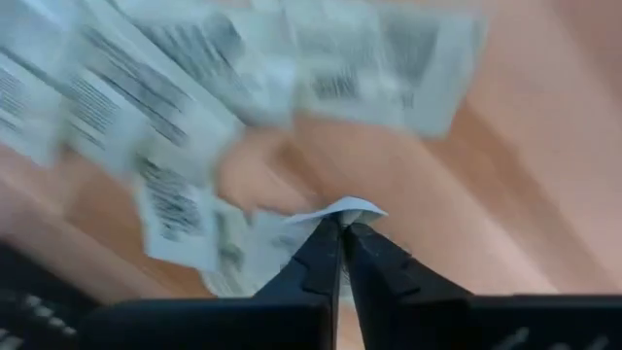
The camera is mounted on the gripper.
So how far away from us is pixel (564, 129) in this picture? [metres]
0.093 m
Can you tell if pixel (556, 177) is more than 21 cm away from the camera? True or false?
false
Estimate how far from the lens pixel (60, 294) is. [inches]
6.0 in
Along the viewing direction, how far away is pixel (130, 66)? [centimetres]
9.6 cm
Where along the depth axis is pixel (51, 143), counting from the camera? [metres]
0.116 m
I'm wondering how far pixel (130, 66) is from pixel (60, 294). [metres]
0.126 m
